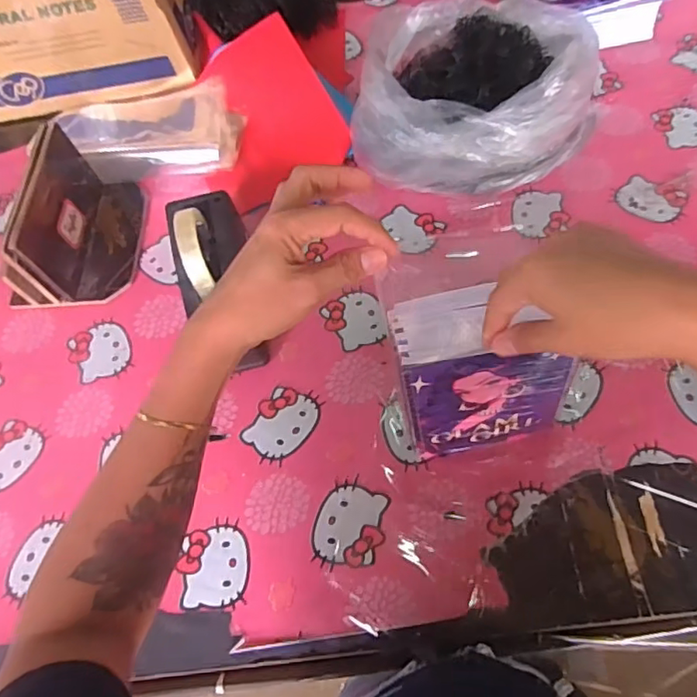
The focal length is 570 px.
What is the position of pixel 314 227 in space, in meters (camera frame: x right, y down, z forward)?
(-0.020, -0.076, 0.365)

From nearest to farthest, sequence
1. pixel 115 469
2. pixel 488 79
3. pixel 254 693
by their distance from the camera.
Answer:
pixel 115 469, pixel 488 79, pixel 254 693

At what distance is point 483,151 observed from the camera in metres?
0.67

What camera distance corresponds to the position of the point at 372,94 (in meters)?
0.70

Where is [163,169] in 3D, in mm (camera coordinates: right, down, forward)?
(-265, -258, 865)

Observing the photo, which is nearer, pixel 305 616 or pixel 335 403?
pixel 305 616

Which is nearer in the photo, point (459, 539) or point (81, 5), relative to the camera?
point (459, 539)

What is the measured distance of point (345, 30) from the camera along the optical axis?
977mm

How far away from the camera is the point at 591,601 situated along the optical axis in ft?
1.68

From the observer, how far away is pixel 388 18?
2.484 ft

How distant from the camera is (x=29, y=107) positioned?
966 millimetres

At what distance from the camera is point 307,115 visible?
2.715ft

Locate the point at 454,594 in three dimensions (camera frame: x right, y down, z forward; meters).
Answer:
(0.104, 0.240, 0.535)

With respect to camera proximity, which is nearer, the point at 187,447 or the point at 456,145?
the point at 187,447

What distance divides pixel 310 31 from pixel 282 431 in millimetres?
701

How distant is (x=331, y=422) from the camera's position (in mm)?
643

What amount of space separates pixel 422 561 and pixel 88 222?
63.5 cm

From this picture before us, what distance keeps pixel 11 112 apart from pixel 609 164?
3.023 feet

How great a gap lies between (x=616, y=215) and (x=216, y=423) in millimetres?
570

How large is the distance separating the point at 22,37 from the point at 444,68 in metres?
0.61

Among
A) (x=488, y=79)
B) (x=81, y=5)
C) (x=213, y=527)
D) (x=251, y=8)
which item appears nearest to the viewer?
(x=213, y=527)

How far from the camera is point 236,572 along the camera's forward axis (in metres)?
0.58

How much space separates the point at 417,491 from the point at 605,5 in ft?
2.54
